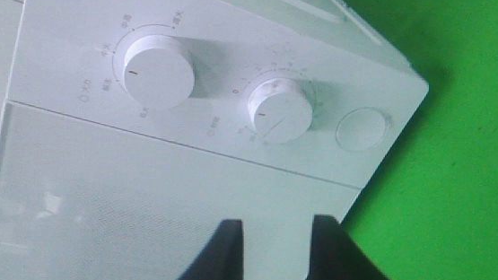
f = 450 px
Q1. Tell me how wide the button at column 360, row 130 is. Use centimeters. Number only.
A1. 3.5

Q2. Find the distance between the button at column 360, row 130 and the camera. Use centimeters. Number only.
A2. 29.3

